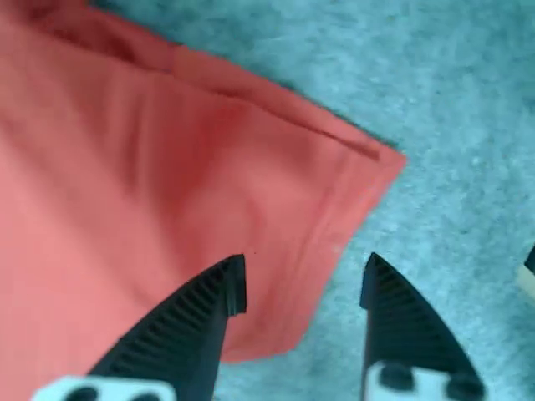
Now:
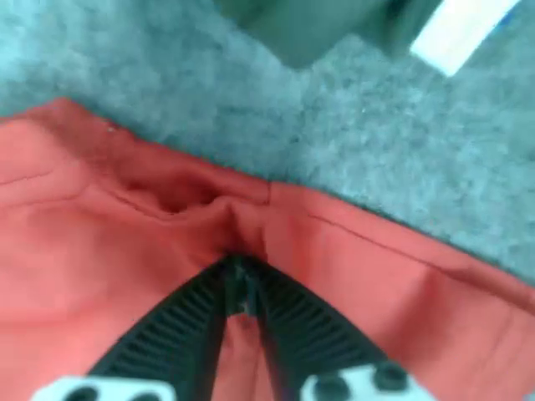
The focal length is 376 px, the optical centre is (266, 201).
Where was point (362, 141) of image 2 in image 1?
out of view
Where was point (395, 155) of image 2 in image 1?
out of view
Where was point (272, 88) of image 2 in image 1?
out of view
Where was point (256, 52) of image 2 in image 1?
out of view
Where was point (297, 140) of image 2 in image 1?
out of view
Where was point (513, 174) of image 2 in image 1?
out of view
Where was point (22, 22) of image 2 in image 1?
out of view
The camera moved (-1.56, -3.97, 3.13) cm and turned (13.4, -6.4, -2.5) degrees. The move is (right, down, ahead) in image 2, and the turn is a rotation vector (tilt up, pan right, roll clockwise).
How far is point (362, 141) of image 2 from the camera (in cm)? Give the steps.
Same point in image 1: out of view, so can't triangulate
Estimated depth ~ 12.1 cm
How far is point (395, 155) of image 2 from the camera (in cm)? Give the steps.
Same point in image 1: out of view, so can't triangulate
Estimated depth ~ 12.0 cm
